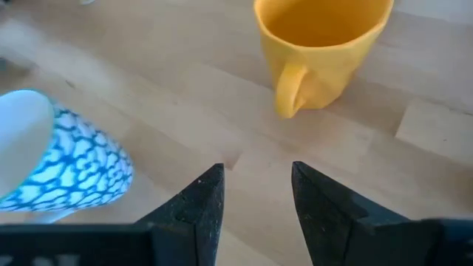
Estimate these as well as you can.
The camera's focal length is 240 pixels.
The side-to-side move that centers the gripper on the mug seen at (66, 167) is 123 millimetres left.
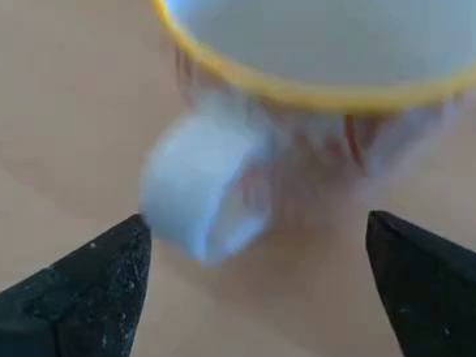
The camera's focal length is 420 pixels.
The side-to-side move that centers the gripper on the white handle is 16 millimetres left.
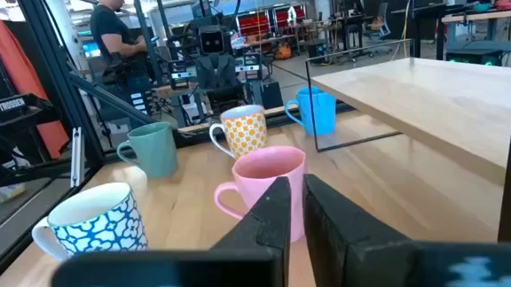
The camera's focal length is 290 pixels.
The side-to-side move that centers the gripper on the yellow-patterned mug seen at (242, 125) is 48 millimetres left.
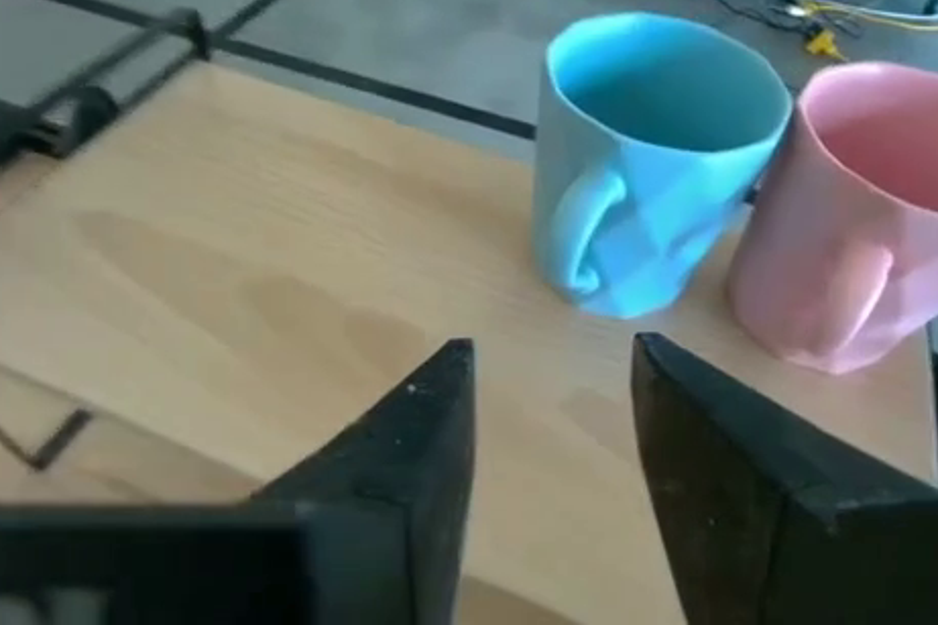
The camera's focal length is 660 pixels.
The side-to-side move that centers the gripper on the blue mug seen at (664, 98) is 64 millimetres right.
